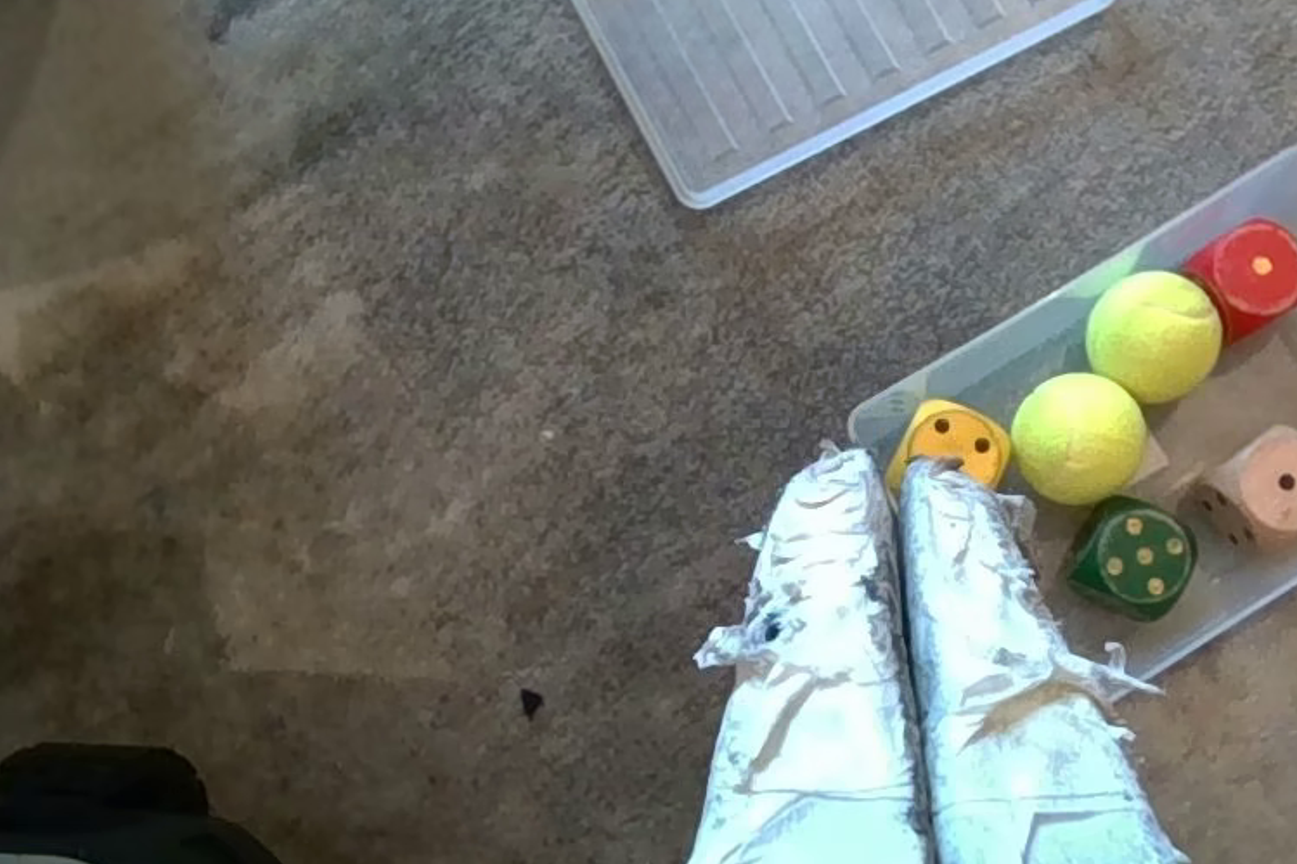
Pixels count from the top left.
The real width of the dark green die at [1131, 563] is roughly 0.057 m.
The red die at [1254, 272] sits 0.556 m from the camera.
